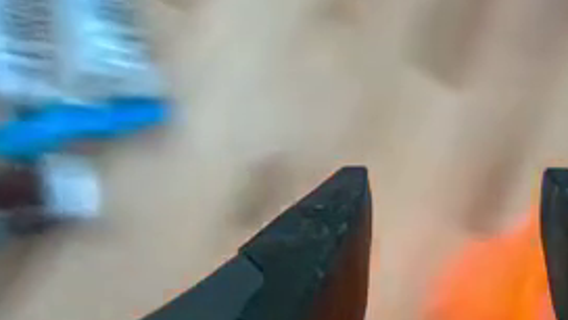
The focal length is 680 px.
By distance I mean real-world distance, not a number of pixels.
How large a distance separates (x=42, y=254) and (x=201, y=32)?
0.377 feet

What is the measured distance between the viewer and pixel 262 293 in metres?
0.068

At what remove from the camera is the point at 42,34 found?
301mm

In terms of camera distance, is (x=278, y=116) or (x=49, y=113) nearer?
(x=49, y=113)

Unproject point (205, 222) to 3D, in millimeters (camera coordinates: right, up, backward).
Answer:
(-32, -26, -310)

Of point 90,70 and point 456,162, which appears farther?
point 456,162

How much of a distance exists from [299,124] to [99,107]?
8.9cm

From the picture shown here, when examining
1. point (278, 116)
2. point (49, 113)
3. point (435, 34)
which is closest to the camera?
point (49, 113)

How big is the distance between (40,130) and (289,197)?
0.354 ft

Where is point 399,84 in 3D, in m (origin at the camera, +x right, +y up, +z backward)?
(0.060, 0.039, -0.345)

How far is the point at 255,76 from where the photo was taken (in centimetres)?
32.6

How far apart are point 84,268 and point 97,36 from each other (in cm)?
9.7

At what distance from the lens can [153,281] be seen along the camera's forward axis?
0.989 feet

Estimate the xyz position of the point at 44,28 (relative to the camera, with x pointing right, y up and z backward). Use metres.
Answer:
(-0.099, 0.056, -0.302)

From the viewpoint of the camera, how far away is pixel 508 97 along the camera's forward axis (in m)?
0.361

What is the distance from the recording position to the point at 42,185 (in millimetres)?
293

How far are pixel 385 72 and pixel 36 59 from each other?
0.525 ft

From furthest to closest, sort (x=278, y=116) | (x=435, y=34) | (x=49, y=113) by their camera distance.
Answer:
(x=435, y=34) > (x=278, y=116) > (x=49, y=113)

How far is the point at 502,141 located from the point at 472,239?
57 mm

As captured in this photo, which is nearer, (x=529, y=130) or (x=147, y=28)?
(x=147, y=28)

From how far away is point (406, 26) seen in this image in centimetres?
35.2

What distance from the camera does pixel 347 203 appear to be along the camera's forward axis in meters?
0.089

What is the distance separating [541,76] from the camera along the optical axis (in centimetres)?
37.0
